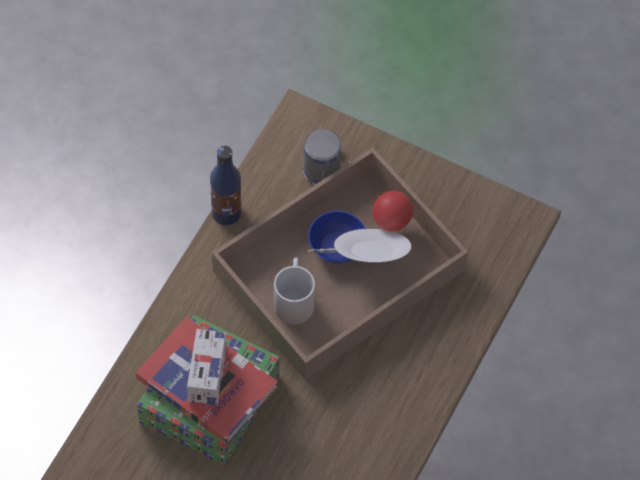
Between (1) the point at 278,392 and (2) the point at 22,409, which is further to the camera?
(2) the point at 22,409

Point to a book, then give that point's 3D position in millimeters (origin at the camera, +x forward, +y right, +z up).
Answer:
(234, 388), at (4231, -160, -277)

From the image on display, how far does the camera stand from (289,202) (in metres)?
4.47

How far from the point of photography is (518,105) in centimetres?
567.3

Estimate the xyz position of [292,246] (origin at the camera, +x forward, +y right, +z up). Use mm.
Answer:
(4502, -55, -13)

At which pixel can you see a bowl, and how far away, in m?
(330, 232), 4.514 m

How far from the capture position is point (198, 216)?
18.037 feet

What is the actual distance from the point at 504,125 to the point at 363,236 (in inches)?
50.05

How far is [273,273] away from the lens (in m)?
4.47

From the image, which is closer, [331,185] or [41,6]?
[331,185]

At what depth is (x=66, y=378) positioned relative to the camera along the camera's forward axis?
527.7 centimetres

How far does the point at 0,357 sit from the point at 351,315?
1196 mm

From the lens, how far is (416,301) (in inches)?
174.77

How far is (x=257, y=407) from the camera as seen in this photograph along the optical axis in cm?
423.7

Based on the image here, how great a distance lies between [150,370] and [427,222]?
64.8 centimetres

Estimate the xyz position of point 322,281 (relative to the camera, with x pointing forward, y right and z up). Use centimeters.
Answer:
(446.5, 0.5, -8.2)

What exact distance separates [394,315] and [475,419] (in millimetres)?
898

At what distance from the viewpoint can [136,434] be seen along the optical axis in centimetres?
429.9

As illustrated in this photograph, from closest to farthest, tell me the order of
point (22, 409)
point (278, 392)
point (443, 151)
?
point (278, 392)
point (22, 409)
point (443, 151)
